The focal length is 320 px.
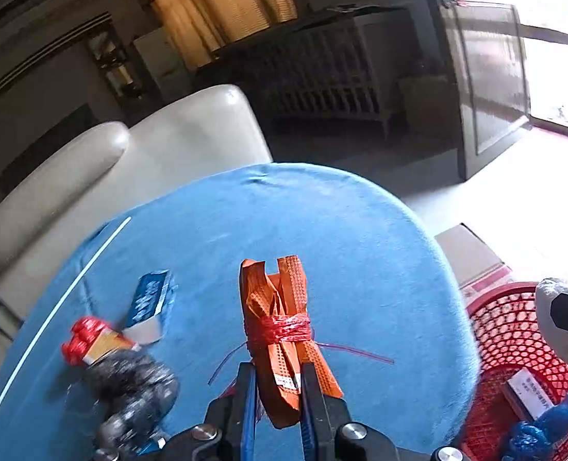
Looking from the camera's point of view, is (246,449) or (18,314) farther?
(18,314)

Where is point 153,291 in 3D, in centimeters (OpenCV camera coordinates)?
(-16.3, 7.2, 36.6)

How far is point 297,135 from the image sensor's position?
2540mm

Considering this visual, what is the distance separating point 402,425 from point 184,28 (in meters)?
4.558

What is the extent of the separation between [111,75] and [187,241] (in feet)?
15.165

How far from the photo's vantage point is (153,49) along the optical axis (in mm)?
3691

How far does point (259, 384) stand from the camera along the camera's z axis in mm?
101

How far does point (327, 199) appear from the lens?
0.457 meters

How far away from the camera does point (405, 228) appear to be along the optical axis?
354 millimetres

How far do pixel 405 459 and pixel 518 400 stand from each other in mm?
366

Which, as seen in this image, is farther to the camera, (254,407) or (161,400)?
(161,400)

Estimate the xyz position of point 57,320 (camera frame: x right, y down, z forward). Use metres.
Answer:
(-0.448, 0.156, 0.491)

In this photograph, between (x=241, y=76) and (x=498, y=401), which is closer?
(x=498, y=401)

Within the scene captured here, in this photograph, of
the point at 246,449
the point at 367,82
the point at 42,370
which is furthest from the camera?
the point at 367,82

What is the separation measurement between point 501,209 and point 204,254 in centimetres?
127.3

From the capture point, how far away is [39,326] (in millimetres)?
502

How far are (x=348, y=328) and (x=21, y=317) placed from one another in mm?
847

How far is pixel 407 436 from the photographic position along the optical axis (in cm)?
17.8

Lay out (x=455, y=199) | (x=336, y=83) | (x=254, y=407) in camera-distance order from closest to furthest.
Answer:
(x=254, y=407) < (x=455, y=199) < (x=336, y=83)

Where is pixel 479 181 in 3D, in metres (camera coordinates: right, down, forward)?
(0.949, -0.285, 1.335)

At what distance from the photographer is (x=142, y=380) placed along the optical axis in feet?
0.797

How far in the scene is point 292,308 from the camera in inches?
4.92

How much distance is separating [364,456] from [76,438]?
38.6cm
